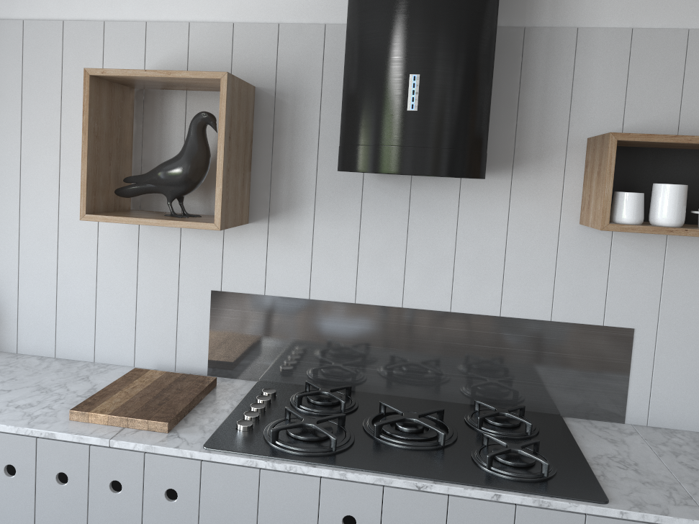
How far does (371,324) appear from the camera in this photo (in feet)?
6.88

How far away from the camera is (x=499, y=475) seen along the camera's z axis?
63.1 inches

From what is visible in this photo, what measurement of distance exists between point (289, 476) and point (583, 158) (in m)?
1.25

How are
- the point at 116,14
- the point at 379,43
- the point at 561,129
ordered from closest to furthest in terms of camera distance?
the point at 379,43 → the point at 561,129 → the point at 116,14

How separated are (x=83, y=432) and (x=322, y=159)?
1.07 meters

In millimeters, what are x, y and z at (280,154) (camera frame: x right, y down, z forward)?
(-228, -353, 2063)

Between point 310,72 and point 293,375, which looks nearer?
point 310,72

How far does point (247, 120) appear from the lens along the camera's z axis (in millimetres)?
1988

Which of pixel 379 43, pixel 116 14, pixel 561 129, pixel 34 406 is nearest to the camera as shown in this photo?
pixel 379 43

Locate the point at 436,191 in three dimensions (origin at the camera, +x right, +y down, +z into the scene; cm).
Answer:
(27, -22, 202)

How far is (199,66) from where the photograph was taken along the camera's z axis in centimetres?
206

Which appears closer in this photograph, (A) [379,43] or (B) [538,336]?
(A) [379,43]

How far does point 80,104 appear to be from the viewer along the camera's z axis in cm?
213

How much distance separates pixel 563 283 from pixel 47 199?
1.76 m

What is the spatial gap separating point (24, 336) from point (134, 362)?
0.44 metres

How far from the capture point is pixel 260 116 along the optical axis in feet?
6.74

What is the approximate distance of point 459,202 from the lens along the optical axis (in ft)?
6.62

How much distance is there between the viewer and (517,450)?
65.7 inches

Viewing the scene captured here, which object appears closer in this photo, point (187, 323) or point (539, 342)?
point (539, 342)

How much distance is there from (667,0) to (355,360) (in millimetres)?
1439

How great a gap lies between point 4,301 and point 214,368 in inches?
32.3

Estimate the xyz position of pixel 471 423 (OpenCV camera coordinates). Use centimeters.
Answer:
(36, 47, 192)

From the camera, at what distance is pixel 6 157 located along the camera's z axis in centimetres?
218
